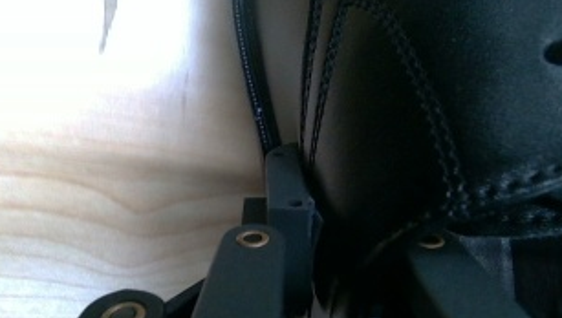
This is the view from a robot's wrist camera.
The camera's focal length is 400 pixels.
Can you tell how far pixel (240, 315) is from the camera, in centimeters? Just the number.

5.6

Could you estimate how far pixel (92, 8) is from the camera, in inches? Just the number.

6.3

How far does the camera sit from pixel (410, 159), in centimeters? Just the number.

7.2

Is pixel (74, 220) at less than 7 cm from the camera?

No.

